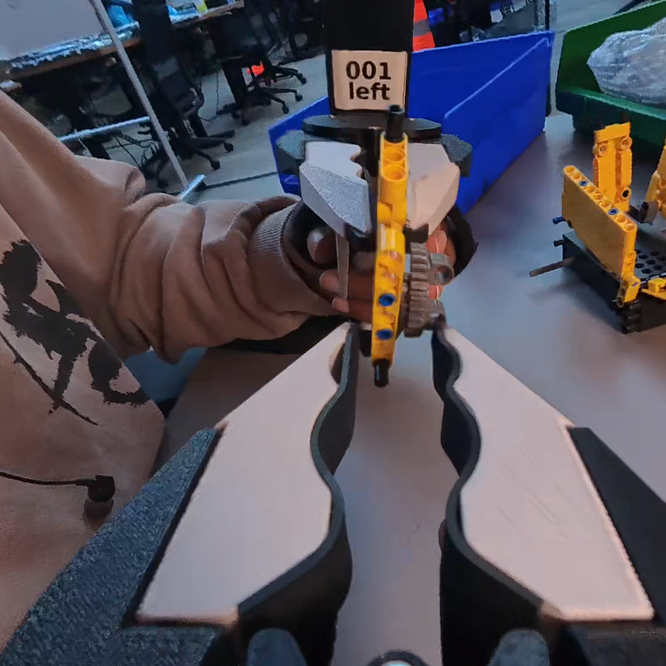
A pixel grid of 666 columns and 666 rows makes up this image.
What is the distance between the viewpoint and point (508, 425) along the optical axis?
9.0 cm

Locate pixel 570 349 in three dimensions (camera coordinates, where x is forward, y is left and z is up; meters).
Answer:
(0.293, -0.155, -0.012)

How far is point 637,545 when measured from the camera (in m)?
0.06

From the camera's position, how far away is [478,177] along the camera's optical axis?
19.10 inches

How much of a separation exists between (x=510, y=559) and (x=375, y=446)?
220mm

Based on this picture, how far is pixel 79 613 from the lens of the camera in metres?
0.07

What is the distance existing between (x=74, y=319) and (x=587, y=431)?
1.011 ft

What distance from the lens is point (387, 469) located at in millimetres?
265

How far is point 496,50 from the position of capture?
601mm

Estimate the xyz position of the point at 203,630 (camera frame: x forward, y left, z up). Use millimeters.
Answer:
(61, 16, -38)

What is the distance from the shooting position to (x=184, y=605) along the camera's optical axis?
64 mm

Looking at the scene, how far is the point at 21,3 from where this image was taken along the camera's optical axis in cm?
275.7

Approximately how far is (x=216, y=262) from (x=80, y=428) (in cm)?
13.7

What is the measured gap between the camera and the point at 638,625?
0.175ft

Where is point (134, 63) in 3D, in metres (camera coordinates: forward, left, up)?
(3.471, 1.193, 1.667)
